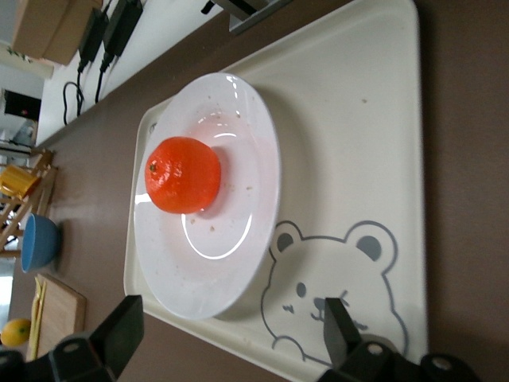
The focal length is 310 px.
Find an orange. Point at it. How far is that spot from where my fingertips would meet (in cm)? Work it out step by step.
Where the fingertips would meet: at (236, 304), depth ≈ 16.4 cm
Orange: at (183, 167), depth ≈ 27.0 cm
Ahead = object depth − fingertip depth = 27.0 − 16.4 = 10.6 cm
Right of the fingertips ≈ -5.3 cm
Down from the fingertips ≈ -8.1 cm
Total distance = √(ahead² + right² + down²) = √(10.6² + (-5.3)² + (-8.1)²) = 14.4 cm
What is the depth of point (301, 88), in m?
0.252
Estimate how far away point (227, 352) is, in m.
0.275
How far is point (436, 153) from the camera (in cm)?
17.8
